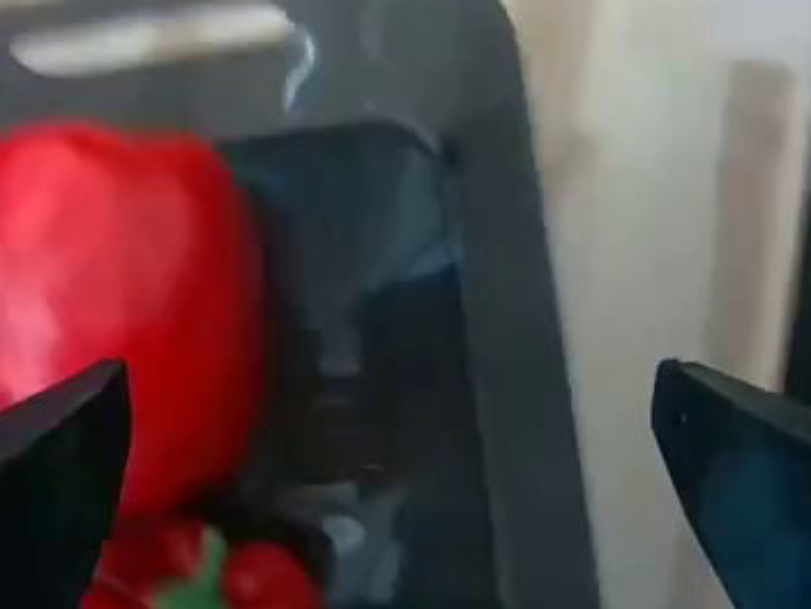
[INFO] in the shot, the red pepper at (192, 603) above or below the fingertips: Below.
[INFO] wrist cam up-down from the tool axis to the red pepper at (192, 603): 69 mm down.
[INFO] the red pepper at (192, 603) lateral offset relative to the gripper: 40 mm left.
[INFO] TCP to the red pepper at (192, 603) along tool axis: 30 mm.
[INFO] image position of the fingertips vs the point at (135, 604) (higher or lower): Higher.
